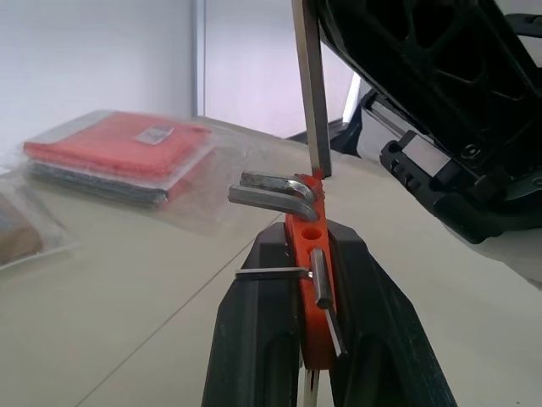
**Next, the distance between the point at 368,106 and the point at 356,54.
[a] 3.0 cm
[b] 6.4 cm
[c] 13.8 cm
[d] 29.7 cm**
[b] 6.4 cm

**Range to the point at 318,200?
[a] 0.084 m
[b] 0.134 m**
[a] 0.084 m

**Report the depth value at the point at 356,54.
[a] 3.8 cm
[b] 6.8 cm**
[b] 6.8 cm

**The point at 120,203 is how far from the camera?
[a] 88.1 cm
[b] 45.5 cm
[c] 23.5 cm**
[b] 45.5 cm

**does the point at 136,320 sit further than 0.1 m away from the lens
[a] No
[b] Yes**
[b] Yes

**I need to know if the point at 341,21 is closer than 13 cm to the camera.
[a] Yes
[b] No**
[a] Yes

